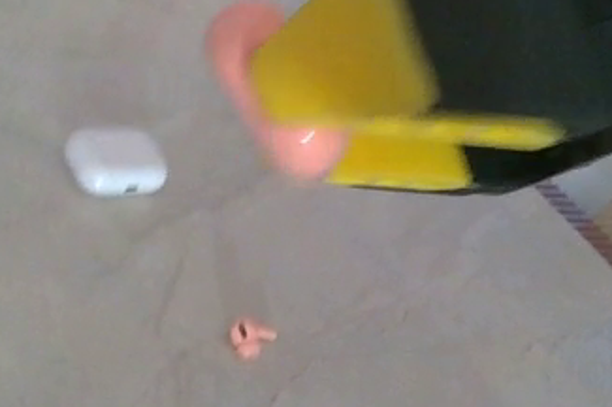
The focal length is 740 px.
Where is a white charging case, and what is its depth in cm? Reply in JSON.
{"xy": [115, 161], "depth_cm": 43.3}
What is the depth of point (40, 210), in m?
0.406
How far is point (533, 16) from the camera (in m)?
0.141
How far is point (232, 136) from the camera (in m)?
0.542
